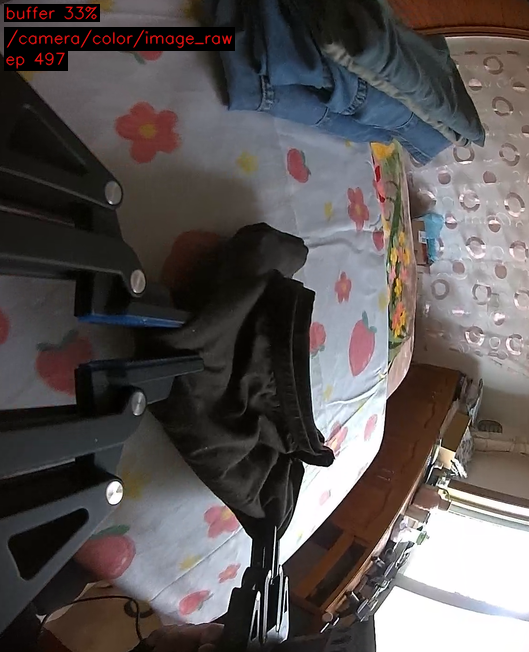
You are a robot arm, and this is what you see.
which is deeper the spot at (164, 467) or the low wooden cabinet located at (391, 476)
the low wooden cabinet located at (391, 476)
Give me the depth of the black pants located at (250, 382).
about 16.5 centimetres
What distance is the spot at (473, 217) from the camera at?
about 140.7 centimetres
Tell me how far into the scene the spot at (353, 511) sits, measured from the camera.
about 116.6 centimetres
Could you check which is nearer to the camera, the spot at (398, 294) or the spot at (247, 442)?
the spot at (247, 442)
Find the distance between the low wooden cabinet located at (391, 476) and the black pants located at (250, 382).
about 152.4 centimetres
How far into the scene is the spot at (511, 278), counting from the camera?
about 135.0 centimetres
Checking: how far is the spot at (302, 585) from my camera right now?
about 85.6 centimetres
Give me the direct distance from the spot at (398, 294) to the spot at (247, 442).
about 120.1 centimetres
